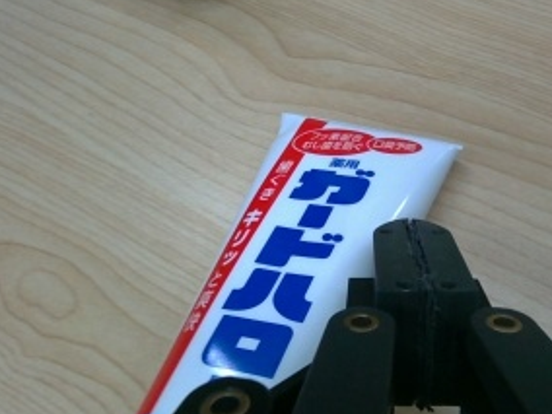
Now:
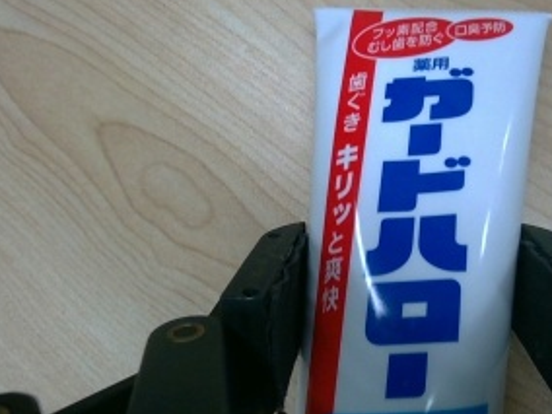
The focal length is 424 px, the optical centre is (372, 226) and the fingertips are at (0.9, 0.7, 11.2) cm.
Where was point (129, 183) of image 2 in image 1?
[7, 290]
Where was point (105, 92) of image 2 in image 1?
out of view
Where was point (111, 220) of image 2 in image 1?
out of view
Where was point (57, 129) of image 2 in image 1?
out of view
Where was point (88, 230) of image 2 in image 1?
out of view
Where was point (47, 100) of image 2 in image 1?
out of view
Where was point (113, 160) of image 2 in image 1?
out of view
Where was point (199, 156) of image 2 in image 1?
[72, 259]
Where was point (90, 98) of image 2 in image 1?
out of view
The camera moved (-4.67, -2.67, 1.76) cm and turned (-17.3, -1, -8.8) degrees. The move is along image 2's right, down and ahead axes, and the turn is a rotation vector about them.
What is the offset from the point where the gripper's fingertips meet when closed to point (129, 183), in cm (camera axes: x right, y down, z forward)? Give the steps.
Match in image 1: (7, 290)
Lens distortion: small
Corrected for the turn = (7, 290) rotated by (17.3, 1, 8.8) degrees = (17, 105)
Disparity in x = 17 - 129 = -112 px
Pixels from centre = 17 - 372 = -355 px
Depth = (focal length · move right - pixels from centre · move ahead) / disparity = (424 · (-4.67) - (-355) · 1.76) / (-112) = (-1980.08 - (-624.8)) / (-112) = -1355.28 / (-112) = 12.1 cm
Right of the camera = (x - centre x) · depth / focal length = (129 - 372) · 12.1 / 424 = -6.9 cm
Down from the camera = (y - centre y) · depth / focal length = (183 - 226) · 12.1 / 424 = -1.2 cm
Offset = (right, down, depth) - fingertips = (-6.9, -1.2, 12.1) - (0.9, 0.7, 11.2) = (-7.8, -1.9, 0.9) cm
Between the fingers? no
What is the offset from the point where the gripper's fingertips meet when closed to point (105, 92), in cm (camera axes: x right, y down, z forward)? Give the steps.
Match in image 1: out of view, so can't triangulate
Estimated depth ≈ 12.2 cm
Right of the camera = (x - centre x) · depth / focal length = (105 - 372) · 12.2 / 424 = -7.7 cm
Down from the camera = (y - centre y) · depth / focal length = (92 - 226) · 12.2 / 424 = -3.9 cm
Offset = (right, down, depth) - fingertips = (-7.7, -3.9, 12.2) - (0.9, 0.7, 11.2) = (-8.6, -4.6, 1.0) cm
Between the fingers? no
